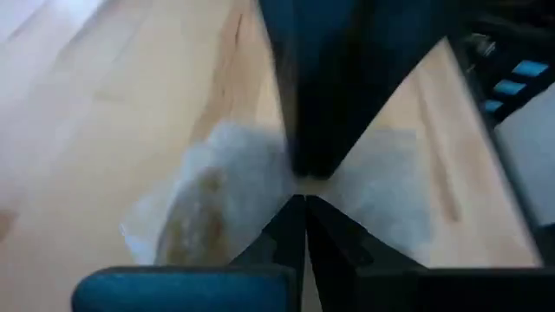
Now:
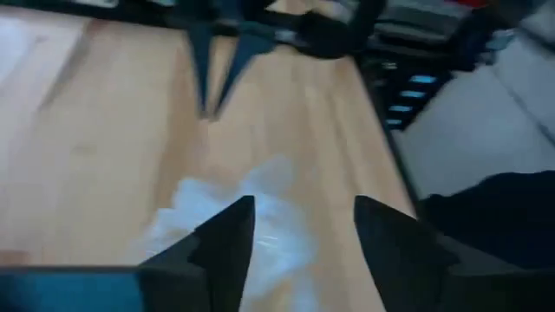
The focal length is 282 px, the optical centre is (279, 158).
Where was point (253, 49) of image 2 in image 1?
moved
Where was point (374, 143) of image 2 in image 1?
[469, 131]
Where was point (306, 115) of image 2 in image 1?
hidden
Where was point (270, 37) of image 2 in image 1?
moved
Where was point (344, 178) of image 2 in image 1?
[431, 172]
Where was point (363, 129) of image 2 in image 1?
[455, 113]
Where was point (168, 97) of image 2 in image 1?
[217, 49]
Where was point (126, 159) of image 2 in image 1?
[159, 115]
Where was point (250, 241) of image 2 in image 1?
on the gripper
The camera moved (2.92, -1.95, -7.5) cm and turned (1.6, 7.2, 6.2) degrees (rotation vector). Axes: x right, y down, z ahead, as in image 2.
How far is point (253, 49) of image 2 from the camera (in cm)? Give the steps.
In image 1: it moved, so can't triangulate
Depth by eye ≈ 21.9 cm
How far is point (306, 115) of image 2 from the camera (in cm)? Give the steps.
In image 1: hidden, so can't triangulate
Depth by eye ≈ 41.5 cm
